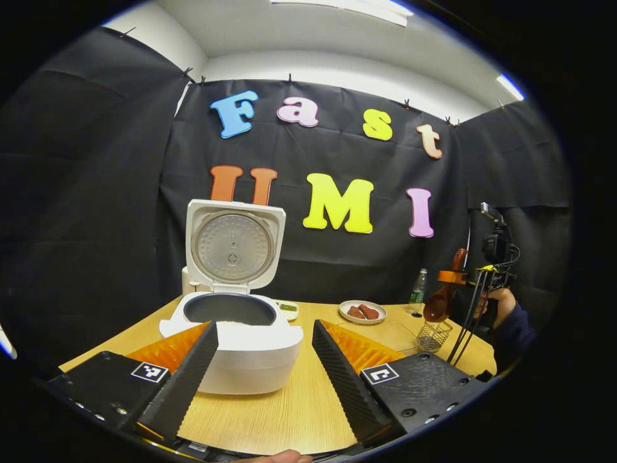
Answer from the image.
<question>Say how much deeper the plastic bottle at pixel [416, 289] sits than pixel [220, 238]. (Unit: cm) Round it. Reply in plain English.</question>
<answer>Along the optical axis, the plastic bottle at pixel [416, 289] lies beyond pixel [220, 238] by 42 cm.</answer>
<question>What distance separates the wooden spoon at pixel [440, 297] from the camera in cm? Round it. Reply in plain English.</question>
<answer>By my estimate, the wooden spoon at pixel [440, 297] is 41 cm from the camera.</answer>
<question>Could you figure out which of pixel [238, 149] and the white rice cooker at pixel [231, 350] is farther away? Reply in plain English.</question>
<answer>Looking at pixel [238, 149] and the white rice cooker at pixel [231, 350], the one further back is pixel [238, 149].</answer>
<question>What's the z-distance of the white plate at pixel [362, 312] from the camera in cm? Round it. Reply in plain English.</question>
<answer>The z-distance from the camera to the white plate at pixel [362, 312] is 75 cm.</answer>
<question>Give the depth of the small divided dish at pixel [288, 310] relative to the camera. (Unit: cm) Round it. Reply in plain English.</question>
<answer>Measured from the camera, the small divided dish at pixel [288, 310] is 73 cm away.</answer>
